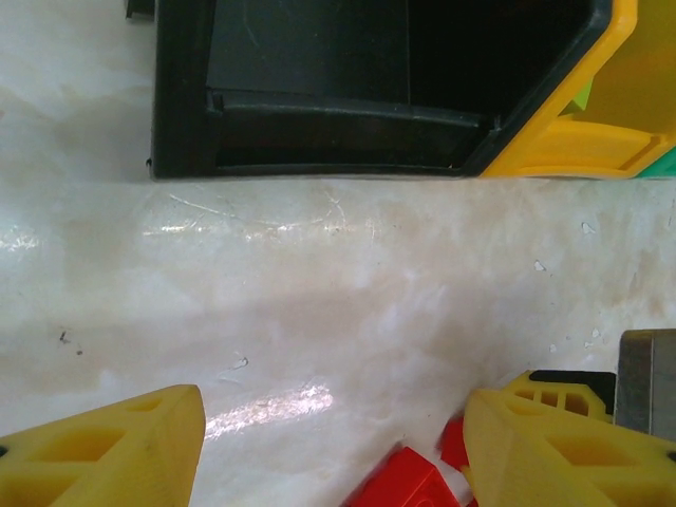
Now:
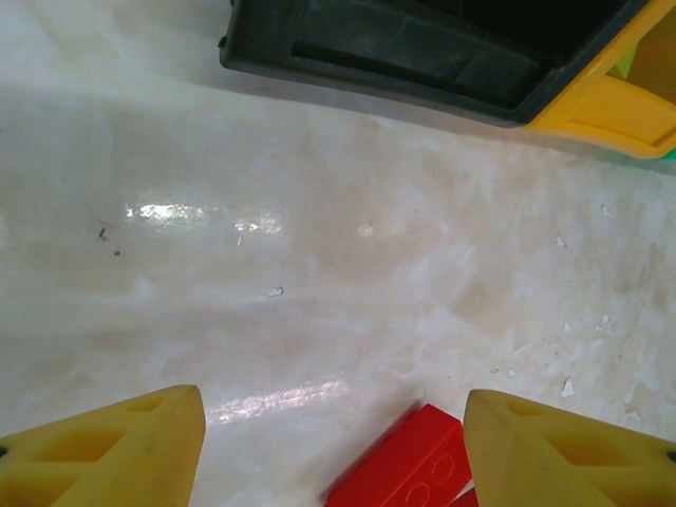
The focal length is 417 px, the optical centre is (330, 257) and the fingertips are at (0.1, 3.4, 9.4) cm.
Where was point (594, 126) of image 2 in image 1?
[552, 164]
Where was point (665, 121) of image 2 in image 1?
[630, 147]
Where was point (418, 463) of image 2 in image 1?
[402, 504]
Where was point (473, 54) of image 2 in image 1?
[406, 128]
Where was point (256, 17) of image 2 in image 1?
[172, 145]
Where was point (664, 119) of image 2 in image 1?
[628, 145]
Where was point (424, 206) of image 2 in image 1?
[387, 257]
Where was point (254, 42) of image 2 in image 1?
[176, 164]
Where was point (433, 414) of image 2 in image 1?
[412, 457]
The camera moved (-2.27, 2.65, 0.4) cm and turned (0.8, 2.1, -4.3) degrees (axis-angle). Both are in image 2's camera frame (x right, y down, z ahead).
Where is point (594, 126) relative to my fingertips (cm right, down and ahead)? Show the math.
In image 1: (552, 164)
Lens distortion: small
Corrected for the turn = (552, 164) rotated by (-0.8, -2.1, 4.3) degrees = (538, 188)
Shift in y = 188 - 126 = 62 px
Pixels from centre = 188 - 257 = -69 px
Depth = (focal length × move down - pixels from centre × move ahead) / shift = (417 × 2.65 - (-69) × 0.4) / 62 = (1105.05 - (-27.6)) / 62 = 1132.65 / 62 = 18.3 cm
Right of the camera ≈ 11.7 cm
Down from the camera ≈ -5.9 cm
From the fingertips = (right, down, depth) - fingertips = (11.7, -5.9, 18.3) - (0.1, 3.4, 9.4) = (11.6, -9.3, 8.9) cm
If I closed now, would that point be between the fingertips? no
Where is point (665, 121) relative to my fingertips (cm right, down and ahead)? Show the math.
In image 1: (630, 147)
Lens distortion: small
Corrected for the turn = (630, 147) rotated by (-0.8, -2.1, 4.3) degrees = (613, 177)
Shift in y = 177 - 121 = 56 px
Pixels from centre = 177 - 257 = -80 px
Depth = (focal length × move down - pixels from centre × move ahead) / shift = (417 × 2.65 - (-80) × 0.4) / 56 = (1105.05 - (-32)) / 56 = 1137.05 / 56 = 20.3 cm
Right of the camera ≈ 16.5 cm
Down from the camera ≈ -6.7 cm
From the fingertips = (right, down, depth) - fingertips = (16.5, -6.7, 20.3) - (0.1, 3.4, 9.4) = (16.4, -10.1, 10.9) cm
If I closed now, would that point be between the fingertips? no
